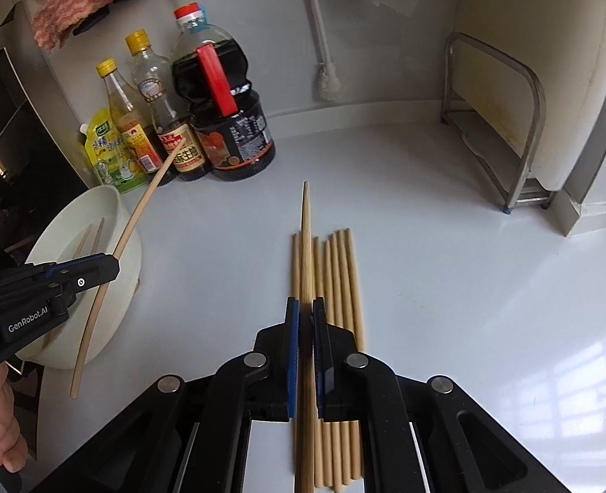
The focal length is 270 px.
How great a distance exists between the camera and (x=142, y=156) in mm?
369

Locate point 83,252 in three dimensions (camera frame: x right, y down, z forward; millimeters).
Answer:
(-354, 11, 334)

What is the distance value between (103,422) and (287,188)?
14.72 inches

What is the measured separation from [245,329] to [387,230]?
174 millimetres

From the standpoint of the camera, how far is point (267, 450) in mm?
172

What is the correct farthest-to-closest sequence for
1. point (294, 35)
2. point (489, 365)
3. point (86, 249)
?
1. point (86, 249)
2. point (294, 35)
3. point (489, 365)

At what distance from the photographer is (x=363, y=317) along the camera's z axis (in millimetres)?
228

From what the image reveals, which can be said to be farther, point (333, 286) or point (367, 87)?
point (367, 87)

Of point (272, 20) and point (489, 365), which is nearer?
point (489, 365)

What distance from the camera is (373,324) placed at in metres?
0.22

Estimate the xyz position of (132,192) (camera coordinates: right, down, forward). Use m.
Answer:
(-0.330, -0.103, 0.446)

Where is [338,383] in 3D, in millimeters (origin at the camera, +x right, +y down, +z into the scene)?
(10, 40, 71)

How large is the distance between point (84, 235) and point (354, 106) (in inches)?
19.77

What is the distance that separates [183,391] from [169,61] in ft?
1.28

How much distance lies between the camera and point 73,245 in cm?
35.6

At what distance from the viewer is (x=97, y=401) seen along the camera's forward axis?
0.21 m

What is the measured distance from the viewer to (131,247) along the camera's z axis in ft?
0.94

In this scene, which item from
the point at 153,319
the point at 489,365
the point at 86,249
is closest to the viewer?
the point at 489,365

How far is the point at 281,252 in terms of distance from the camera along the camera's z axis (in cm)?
28.9

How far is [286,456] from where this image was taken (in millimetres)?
167

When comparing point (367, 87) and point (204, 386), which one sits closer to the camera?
point (204, 386)

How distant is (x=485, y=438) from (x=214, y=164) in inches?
15.87

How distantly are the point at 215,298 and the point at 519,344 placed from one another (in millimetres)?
302
